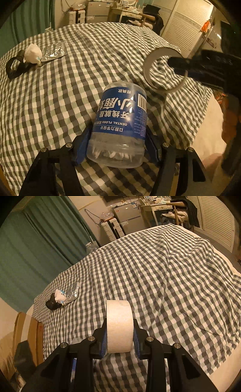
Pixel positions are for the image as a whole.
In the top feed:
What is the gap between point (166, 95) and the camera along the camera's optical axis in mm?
167

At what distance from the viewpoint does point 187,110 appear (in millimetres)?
167

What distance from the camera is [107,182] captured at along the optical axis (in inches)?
3.29

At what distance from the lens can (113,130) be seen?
0.079 meters

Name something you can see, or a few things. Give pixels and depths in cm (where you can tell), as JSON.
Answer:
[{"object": "white plush toy", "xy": [33, 52]}, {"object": "checkered bedspread", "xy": [75, 75], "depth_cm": 14.9}, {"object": "clear dental floss jar", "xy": [121, 123]}, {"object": "foil blister pack", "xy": [53, 51], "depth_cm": 16.9}]

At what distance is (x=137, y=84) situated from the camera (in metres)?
0.168

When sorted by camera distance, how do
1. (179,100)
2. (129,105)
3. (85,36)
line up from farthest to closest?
(85,36), (179,100), (129,105)

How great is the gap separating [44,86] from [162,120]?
0.207m

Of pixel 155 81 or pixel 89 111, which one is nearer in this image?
pixel 89 111

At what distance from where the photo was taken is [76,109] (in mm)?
122

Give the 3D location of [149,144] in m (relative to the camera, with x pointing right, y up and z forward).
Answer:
(0.033, -0.042, 0.083)

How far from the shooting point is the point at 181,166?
0.174ft

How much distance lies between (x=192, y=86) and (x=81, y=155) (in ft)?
1.067

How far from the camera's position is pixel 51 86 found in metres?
0.130

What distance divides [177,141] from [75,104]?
0.172 m

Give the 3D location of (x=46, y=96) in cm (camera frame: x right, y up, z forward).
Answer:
(-11.5, 1.0, 12.0)

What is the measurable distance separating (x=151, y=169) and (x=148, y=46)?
34.7cm

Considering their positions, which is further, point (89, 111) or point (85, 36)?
point (85, 36)
